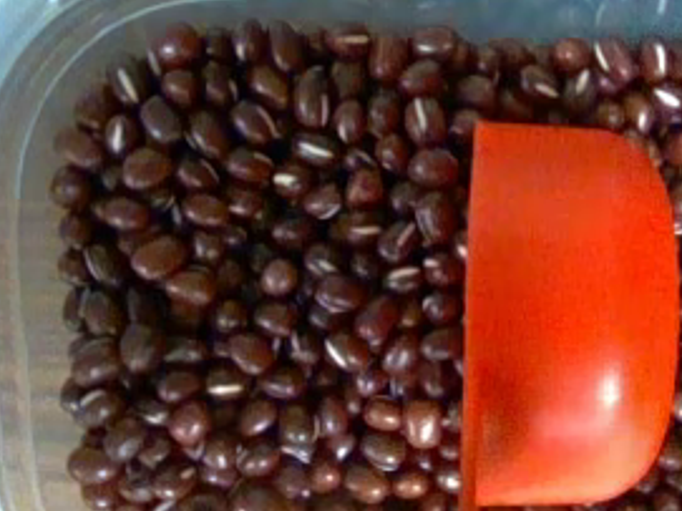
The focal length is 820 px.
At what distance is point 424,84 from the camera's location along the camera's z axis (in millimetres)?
122

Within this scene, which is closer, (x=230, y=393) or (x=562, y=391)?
(x=562, y=391)

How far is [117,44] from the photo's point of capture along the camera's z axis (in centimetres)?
12.6

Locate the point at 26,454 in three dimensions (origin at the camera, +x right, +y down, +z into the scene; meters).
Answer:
(-0.047, 0.030, 0.129)

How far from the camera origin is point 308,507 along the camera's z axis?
0.434 ft

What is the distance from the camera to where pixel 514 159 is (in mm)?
113

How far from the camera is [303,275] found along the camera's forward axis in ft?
0.423

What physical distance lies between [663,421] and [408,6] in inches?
2.73

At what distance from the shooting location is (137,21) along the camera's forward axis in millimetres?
124

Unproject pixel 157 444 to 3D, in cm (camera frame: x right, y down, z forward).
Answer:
(-2.8, 3.0, 13.1)

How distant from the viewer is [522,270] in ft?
0.352

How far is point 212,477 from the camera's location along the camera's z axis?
0.132 m

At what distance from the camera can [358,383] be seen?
0.128 meters

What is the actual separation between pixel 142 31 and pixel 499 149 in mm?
55

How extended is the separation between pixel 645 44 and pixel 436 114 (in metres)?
0.035

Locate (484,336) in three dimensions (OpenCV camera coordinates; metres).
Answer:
(0.019, 0.011, 0.107)

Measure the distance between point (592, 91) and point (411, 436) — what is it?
6.0 cm

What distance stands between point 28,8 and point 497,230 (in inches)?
2.74

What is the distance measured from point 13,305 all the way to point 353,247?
5.1 centimetres

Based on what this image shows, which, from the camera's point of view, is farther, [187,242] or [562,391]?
[187,242]
